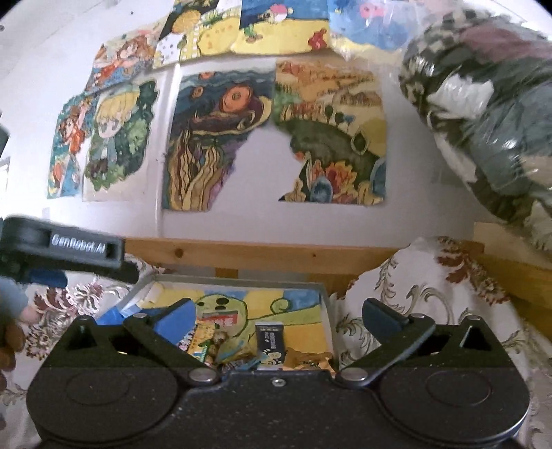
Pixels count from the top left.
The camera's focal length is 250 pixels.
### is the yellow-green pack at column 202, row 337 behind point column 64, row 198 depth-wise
No

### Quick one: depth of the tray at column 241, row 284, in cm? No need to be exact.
50 centimeters

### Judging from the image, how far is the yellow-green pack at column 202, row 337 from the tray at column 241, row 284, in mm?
195 millimeters

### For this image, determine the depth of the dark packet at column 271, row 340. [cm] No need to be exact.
34 centimeters

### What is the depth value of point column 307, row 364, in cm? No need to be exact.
27 centimeters

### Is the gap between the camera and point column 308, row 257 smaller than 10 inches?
No

